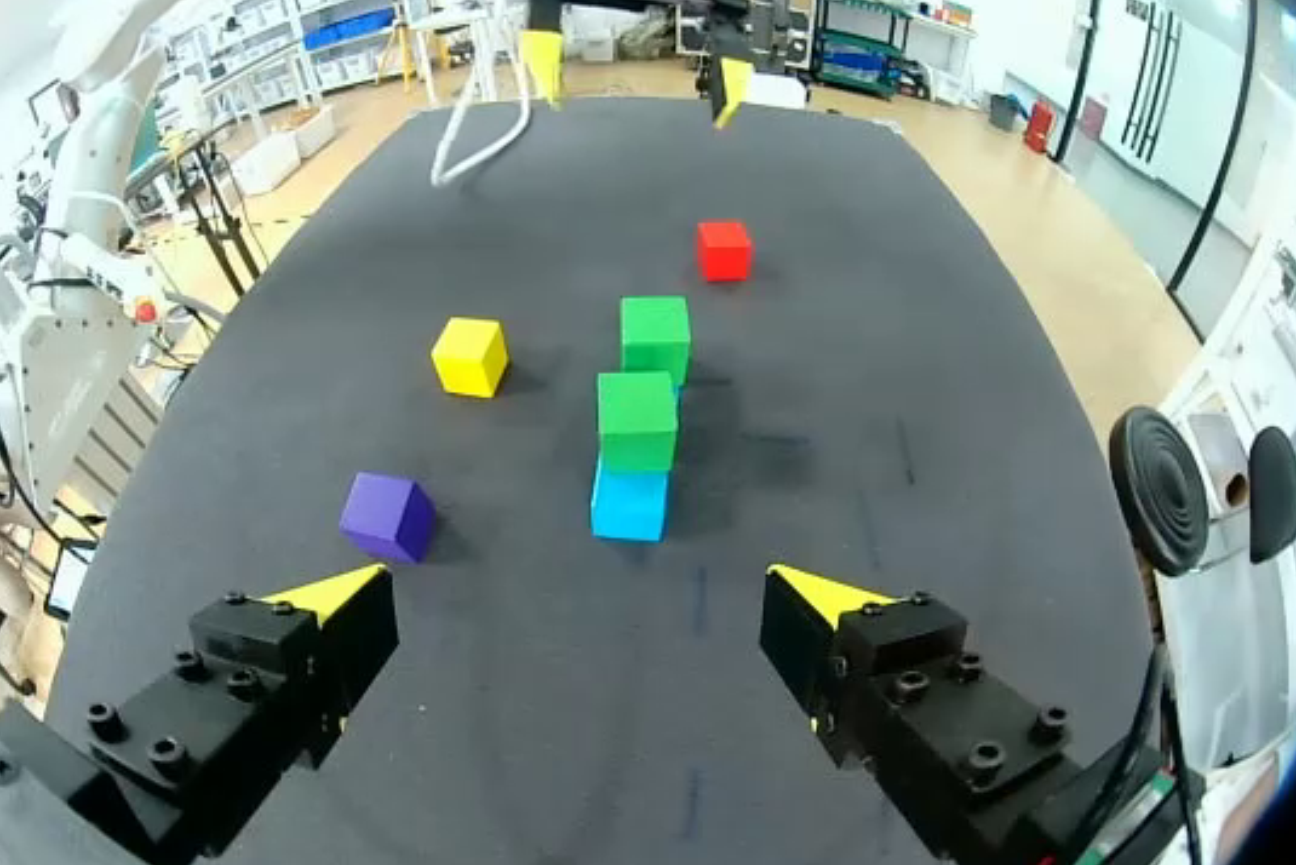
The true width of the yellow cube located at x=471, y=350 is 42 mm.
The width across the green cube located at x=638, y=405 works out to 29 mm.
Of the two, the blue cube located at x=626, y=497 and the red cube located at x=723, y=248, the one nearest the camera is the blue cube.
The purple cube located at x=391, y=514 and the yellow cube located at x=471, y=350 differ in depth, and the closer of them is the purple cube.
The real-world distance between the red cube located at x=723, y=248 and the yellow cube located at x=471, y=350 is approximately 174 mm.
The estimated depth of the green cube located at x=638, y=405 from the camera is 196 mm.
